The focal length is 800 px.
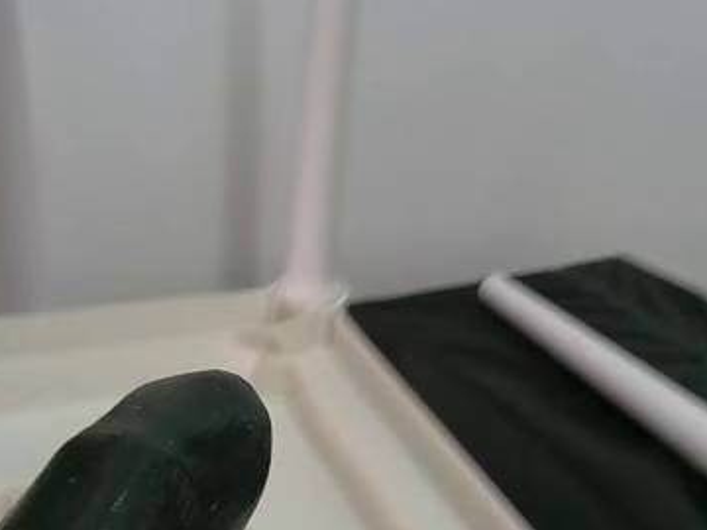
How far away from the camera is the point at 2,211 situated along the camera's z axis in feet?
1.793

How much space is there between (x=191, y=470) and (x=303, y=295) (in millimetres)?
443

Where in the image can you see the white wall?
(682, 50)

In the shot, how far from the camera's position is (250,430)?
9.0 centimetres

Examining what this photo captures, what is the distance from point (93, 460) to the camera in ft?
0.230

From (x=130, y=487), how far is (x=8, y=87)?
512mm

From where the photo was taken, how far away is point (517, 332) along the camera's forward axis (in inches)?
25.05

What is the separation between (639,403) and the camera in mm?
490

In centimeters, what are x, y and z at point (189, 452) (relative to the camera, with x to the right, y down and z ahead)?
(-1.6, 1.8, 7.6)

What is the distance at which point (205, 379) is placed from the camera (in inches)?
3.67

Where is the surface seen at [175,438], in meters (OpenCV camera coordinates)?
(-0.017, 0.017, 0.076)

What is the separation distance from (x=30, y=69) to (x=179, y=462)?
500 mm

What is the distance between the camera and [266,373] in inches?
19.34

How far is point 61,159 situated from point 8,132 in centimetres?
3.5

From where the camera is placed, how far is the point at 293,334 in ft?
1.691
